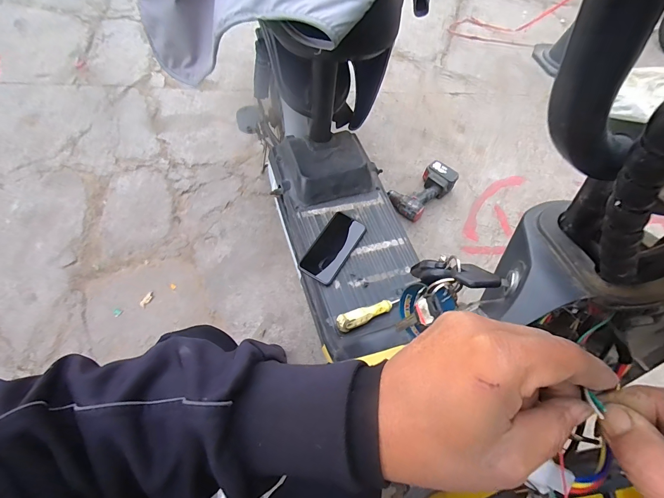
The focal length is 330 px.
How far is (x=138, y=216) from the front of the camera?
3.432ft

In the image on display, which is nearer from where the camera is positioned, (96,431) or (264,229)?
(96,431)

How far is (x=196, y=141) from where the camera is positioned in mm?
1216

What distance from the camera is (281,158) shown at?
0.775 meters

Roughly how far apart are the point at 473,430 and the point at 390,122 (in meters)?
1.363

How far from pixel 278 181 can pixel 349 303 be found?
33.6cm

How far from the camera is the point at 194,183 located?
1.125 m

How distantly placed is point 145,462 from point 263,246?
869mm

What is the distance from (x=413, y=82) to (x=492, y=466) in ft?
5.332

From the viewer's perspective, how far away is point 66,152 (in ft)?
3.699

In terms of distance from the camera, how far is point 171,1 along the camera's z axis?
477mm

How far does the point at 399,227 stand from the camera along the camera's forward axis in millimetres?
725

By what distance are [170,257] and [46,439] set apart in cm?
87.2

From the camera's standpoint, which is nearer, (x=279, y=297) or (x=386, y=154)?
(x=279, y=297)

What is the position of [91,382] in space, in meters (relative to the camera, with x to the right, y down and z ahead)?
(-0.156, 0.087, 0.211)

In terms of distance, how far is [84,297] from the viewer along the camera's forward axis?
0.911 m

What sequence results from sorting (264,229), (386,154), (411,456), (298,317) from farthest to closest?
(386,154) → (264,229) → (298,317) → (411,456)

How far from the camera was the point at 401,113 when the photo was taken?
4.568ft

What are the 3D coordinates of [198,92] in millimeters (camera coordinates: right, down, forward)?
(-562, -655, 1364)

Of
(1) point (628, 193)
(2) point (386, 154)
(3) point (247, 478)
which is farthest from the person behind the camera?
(2) point (386, 154)

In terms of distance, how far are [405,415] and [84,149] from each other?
55.74 inches

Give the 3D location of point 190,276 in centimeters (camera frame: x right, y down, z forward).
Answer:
(-42.3, 8.3, 97.2)

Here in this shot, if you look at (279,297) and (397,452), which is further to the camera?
(279,297)
